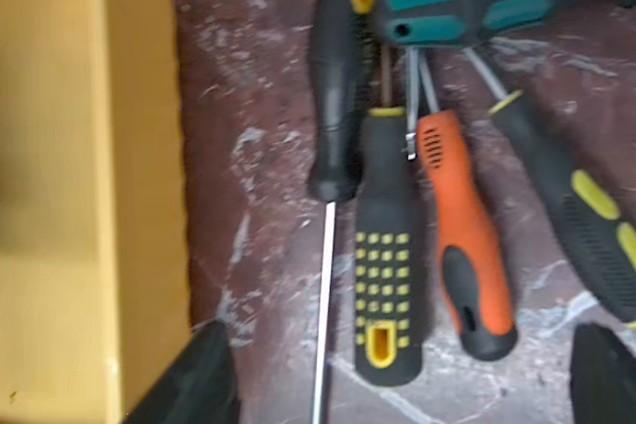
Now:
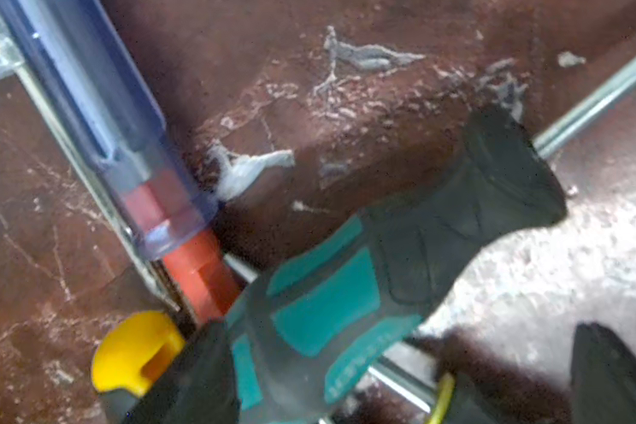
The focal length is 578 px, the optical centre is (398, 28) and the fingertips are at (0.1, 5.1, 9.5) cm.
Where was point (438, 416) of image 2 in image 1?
[507, 101]
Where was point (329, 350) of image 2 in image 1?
out of view
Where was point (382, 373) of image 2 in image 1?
[484, 64]
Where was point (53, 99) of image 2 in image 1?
out of view
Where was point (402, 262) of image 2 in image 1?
out of view
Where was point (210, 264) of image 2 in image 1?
out of view
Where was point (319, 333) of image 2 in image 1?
out of view
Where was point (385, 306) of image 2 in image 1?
out of view
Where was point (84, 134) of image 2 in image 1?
out of view
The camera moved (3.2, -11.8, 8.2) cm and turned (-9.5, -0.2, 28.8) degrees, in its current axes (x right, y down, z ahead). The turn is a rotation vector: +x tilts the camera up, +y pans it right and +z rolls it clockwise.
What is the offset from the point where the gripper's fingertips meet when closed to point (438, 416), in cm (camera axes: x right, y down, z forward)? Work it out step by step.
Same point in image 1: (507, 101)
Lens distortion: small
With the camera's turn undone = (507, 101) rotated by (9.5, 0.2, -28.8) degrees = (507, -53)
Disparity in y = -53 - 416 = -469 px
Pixels from centre = -53 - 28 = -81 px
Depth = (focal length · move down - pixels from centre · move ahead) / disparity = (578 · (-11.8) - (-81) · 8.2) / (-469) = (-6820.4 - (-664.2)) / (-469) = -6156.2 / (-469) = 13.1 cm
Right of the camera ≈ 0.9 cm
Down from the camera ≈ 8.2 cm
Offset = (right, down, depth) - fingertips = (0.9, 8.2, 13.1) - (0.1, 5.1, 9.5) = (0.8, 3.1, 3.6) cm
Between the fingers? no
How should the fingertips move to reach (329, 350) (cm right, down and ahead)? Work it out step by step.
Same point in image 1: out of view, so can't triangulate
Depth by eye ≈ 11.5 cm
Right of the camera ≈ -1.4 cm
Down from the camera ≈ 6.0 cm
Offset = (right, down, depth) - fingertips = (-1.4, 6.0, 11.5) - (0.1, 5.1, 9.5) = (-1.5, 0.9, 2.0) cm
Between the fingers? maybe
